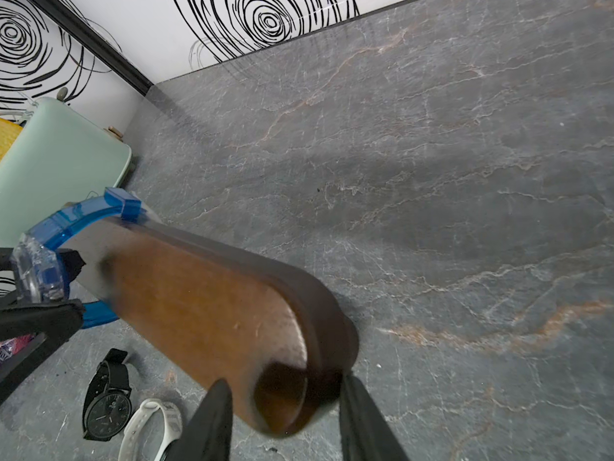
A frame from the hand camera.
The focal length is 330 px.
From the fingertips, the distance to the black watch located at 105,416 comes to 32 centimetres.
